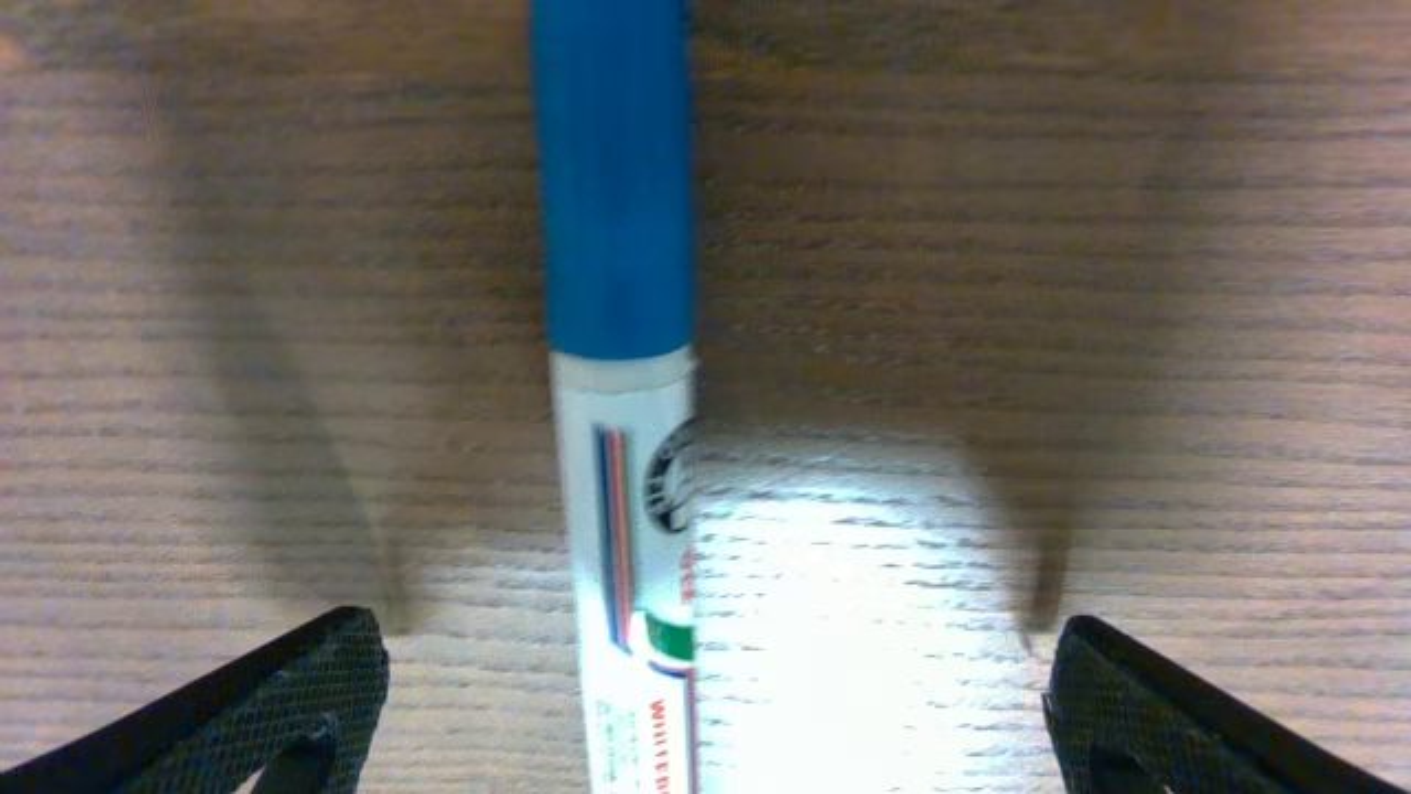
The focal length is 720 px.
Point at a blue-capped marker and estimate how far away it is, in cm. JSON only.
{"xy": [609, 43], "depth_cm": 6.3}
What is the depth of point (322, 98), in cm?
7.8
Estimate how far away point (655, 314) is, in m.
0.07
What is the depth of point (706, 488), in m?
0.09
